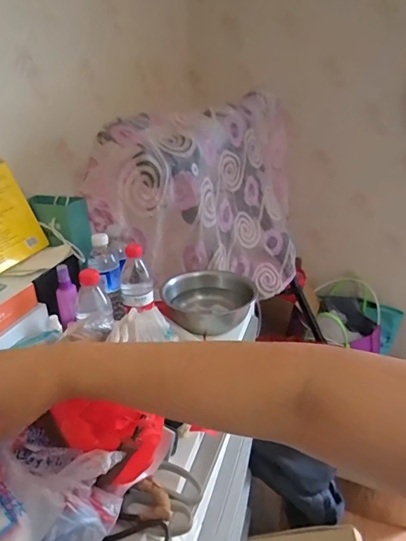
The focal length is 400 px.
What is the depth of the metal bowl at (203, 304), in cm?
88.6
